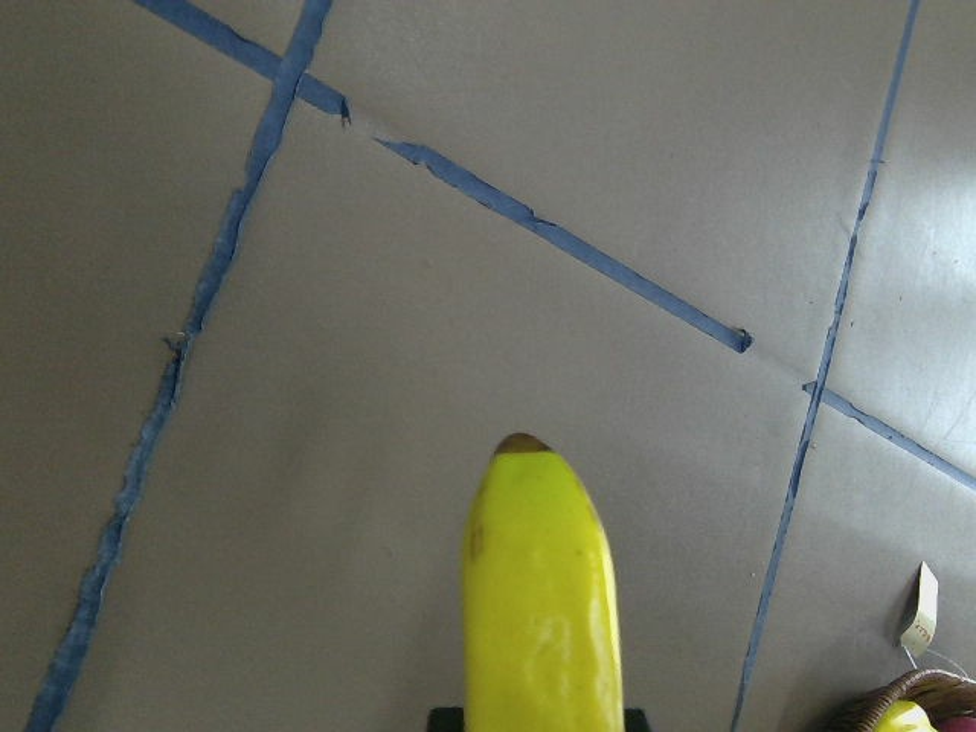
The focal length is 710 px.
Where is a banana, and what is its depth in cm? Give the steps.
Location: (540, 593)
Endpoints: (464, 584), (613, 581)
Apparent size = √((613 - 464)² + (584 - 581)²) = 149 px
Physical size ≈ 3.1 cm
Distance = focal length × physical size / apparent size = 710 × 3.1 / 149 = 14.8 cm
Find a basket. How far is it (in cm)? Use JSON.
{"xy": [947, 694], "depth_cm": 57.7}
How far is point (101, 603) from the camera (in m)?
0.24
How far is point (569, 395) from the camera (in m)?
0.36
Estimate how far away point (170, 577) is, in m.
0.26
